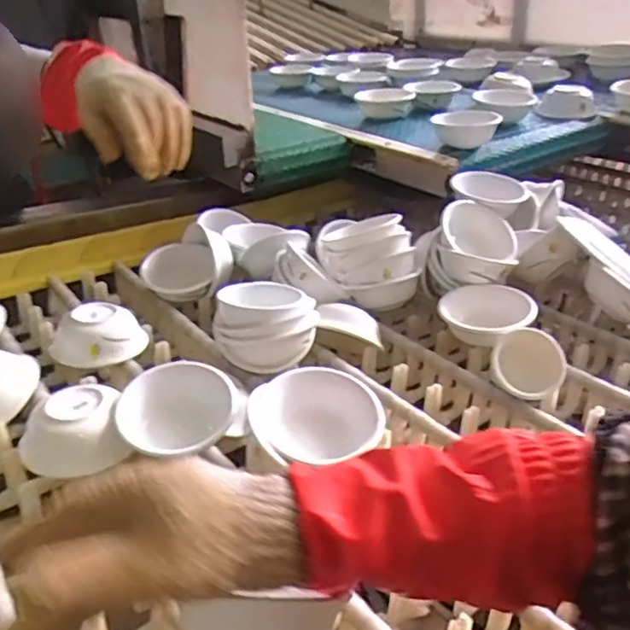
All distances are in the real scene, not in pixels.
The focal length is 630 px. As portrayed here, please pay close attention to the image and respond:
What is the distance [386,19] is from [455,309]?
1.520 m

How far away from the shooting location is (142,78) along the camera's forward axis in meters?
0.670

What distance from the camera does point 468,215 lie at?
89.7cm

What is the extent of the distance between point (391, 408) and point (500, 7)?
1.403m

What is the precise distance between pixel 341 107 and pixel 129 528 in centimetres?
110.9

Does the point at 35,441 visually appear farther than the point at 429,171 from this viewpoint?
No

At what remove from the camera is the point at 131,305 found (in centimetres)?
94.8

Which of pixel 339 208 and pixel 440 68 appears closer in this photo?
pixel 339 208

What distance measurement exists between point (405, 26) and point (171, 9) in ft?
3.645

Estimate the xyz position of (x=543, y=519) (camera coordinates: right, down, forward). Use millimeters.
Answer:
(125, 112, 345)

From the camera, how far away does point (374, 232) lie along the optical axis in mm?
835

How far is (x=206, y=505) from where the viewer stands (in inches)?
13.16

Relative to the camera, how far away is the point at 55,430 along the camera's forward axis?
1.885 ft

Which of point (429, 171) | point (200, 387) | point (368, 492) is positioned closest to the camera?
point (368, 492)

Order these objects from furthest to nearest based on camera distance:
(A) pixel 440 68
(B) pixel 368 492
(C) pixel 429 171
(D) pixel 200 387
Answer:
1. (A) pixel 440 68
2. (C) pixel 429 171
3. (D) pixel 200 387
4. (B) pixel 368 492

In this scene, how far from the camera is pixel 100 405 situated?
1.939 ft

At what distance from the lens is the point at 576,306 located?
0.978 m

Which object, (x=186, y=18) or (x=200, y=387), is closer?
(x=200, y=387)

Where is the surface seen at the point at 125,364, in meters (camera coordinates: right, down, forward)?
(-0.228, 0.060, 0.754)

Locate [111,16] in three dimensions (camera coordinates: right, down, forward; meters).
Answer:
(-0.414, -0.607, 1.278)

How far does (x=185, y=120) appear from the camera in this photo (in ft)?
2.325

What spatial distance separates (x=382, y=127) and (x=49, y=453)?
786 millimetres

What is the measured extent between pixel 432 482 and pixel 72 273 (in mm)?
786
